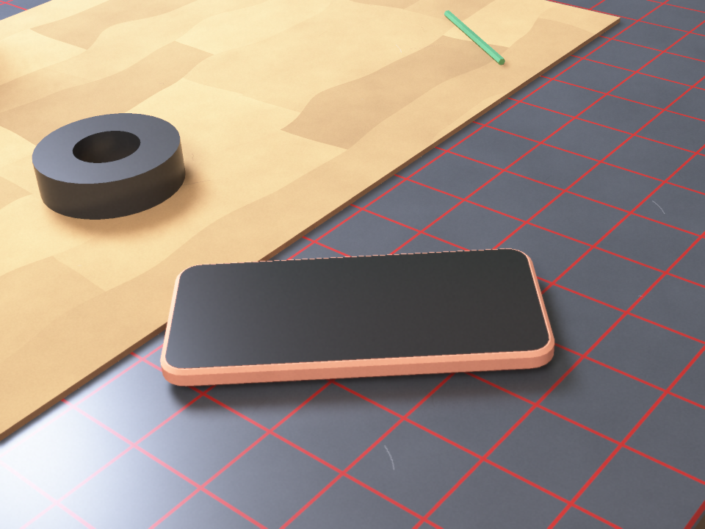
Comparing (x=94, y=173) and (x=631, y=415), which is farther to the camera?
(x=94, y=173)

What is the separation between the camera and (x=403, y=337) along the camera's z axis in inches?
15.91

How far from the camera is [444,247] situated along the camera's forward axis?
0.472 m

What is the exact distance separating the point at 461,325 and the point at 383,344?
0.102 feet

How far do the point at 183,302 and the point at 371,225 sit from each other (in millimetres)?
102

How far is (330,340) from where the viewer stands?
1.328 ft

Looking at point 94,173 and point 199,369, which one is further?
point 94,173

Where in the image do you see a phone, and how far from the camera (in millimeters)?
[355,318], 415 millimeters

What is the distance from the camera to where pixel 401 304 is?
0.421 metres

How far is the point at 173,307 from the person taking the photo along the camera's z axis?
0.427m

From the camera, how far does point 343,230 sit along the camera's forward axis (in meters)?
0.487

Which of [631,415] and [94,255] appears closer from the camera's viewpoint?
[631,415]

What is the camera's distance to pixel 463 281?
1.416ft

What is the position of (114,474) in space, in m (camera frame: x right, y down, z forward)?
(-0.080, 0.071, 0.368)

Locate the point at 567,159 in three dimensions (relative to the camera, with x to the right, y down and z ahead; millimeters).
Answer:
(104, -51, 530)

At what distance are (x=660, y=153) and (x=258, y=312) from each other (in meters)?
0.228

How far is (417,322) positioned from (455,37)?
11.38 inches

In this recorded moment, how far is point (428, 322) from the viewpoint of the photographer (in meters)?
0.411
